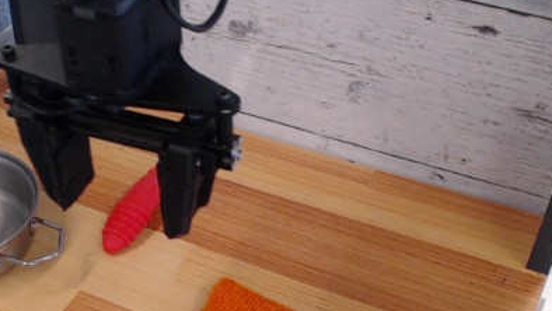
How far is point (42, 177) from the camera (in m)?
0.359
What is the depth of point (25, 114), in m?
0.336
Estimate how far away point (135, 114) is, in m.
0.334
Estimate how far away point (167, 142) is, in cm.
32.1
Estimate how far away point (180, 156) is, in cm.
31.4
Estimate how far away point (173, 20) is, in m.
0.325
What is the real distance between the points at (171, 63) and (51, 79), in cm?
4.6
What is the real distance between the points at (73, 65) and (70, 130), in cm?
3.9
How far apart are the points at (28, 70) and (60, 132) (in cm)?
3.1
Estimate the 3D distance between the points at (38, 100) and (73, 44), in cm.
4.1
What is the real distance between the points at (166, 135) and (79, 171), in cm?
6.3
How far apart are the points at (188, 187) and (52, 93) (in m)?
0.070
